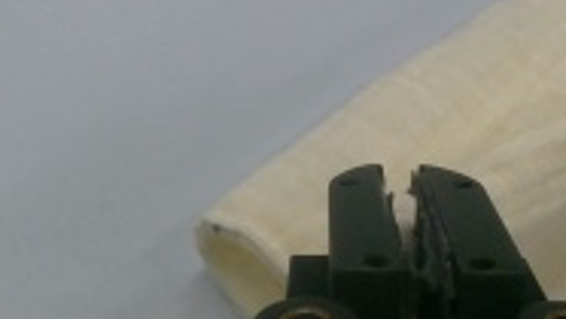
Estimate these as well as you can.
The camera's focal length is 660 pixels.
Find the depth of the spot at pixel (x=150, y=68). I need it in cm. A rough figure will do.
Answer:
About 19 centimetres from the camera.
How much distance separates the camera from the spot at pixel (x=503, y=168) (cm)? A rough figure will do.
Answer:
13 centimetres.
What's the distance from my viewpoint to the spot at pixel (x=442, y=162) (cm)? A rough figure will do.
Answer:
It's roughly 14 centimetres from the lens.
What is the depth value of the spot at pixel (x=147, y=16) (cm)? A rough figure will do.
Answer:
Close to 20 centimetres.
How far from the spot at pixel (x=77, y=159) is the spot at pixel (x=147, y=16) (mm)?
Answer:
It comes to 52 millimetres.
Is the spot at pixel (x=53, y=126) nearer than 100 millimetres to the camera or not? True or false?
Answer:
False.
